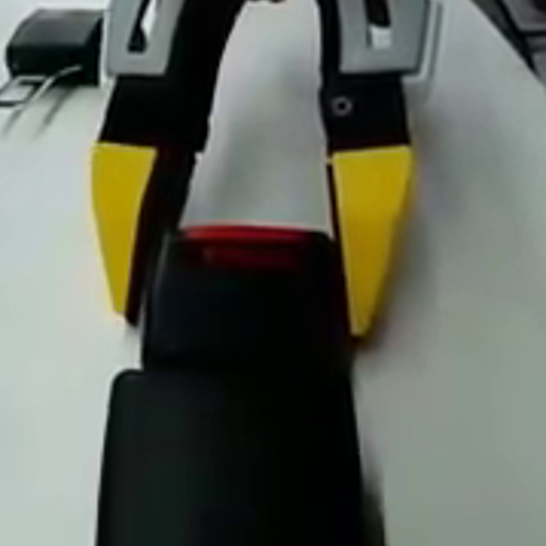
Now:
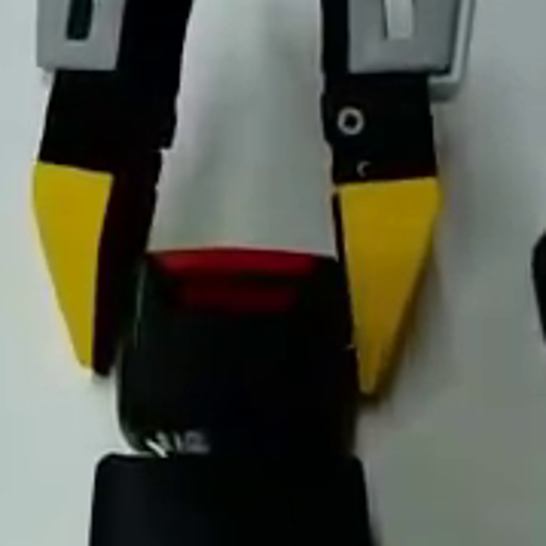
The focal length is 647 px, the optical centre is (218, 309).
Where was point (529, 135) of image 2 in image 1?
[259, 163]
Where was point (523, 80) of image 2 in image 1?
[282, 118]
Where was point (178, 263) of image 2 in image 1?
moved
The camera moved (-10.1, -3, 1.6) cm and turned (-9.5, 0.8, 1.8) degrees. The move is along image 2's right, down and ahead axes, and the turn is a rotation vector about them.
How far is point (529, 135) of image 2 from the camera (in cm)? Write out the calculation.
Same point in image 1: (259, 163)
Lens distortion: too large to triangulate
Estimated depth ≈ 20.5 cm
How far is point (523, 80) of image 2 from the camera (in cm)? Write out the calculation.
Same point in image 1: (282, 118)
Lens distortion: too large to triangulate
Estimated depth ≈ 22.4 cm
